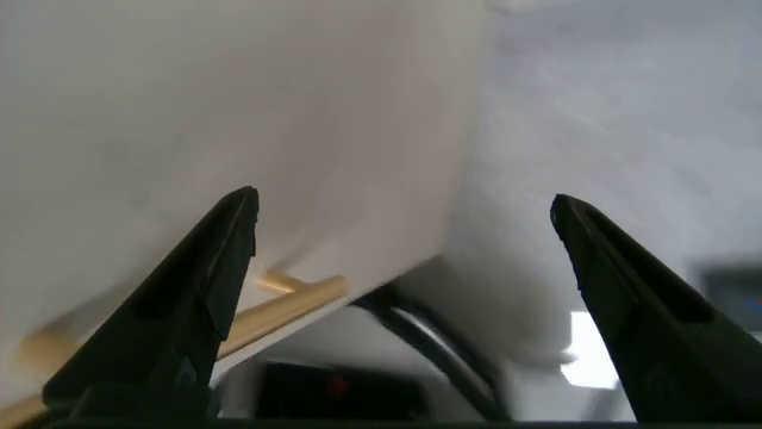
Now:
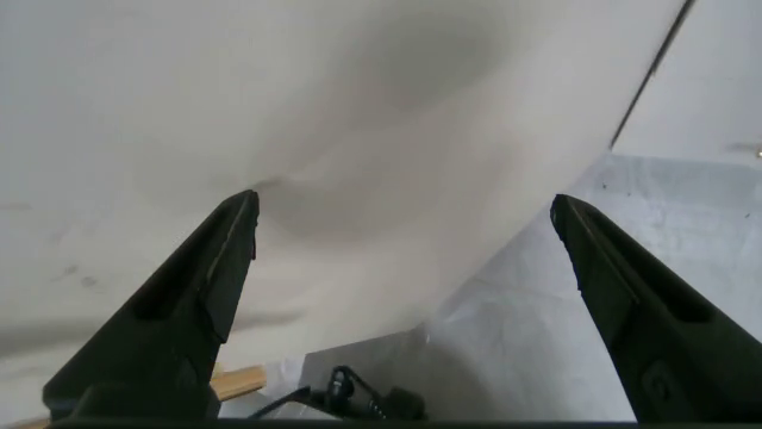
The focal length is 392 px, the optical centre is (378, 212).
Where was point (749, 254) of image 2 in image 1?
[629, 72]
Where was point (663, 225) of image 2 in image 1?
[557, 66]
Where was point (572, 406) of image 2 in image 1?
[511, 246]
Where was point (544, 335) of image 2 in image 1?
[477, 193]
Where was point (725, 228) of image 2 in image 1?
[607, 53]
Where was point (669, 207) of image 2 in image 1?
[559, 48]
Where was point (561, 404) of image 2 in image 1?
[502, 246]
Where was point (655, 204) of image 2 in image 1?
[547, 48]
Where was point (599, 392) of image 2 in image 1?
[530, 227]
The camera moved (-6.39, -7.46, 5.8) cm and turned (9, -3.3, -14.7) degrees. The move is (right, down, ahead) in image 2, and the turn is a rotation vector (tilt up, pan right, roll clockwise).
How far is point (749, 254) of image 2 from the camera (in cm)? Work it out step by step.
Match in image 1: (629, 72)
Lens distortion: small
Corrected for the turn = (629, 72) rotated by (-9, 3.3, 14.7) degrees = (674, 204)
Parallax in x = 674 - 749 = -75 px
Pixels from centre = 674 - 378 = 296 px
Depth = (focal length × move right - pixels from centre × move ahead) / parallax = (392 × (-6.39) - 296 × 5.8) / (-75) = (-2504.88 - 1716.8) / (-75) = -4221.68 / (-75) = 56.3 cm
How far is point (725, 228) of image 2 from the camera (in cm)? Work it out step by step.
Match in image 1: (607, 53)
Lens distortion: small
Corrected for the turn = (607, 53) rotated by (-9, 3.3, 14.7) degrees = (654, 180)
Parallax in x = 654 - 725 = -71 px
Pixels from centre = 654 - 378 = 276 px
Depth = (focal length × move right - pixels from centre × move ahead) / parallax = (392 × (-6.39) - 276 × 5.8) / (-71) = (-2504.88 - 1600.8) / (-71) = -4105.68 / (-71) = 57.8 cm
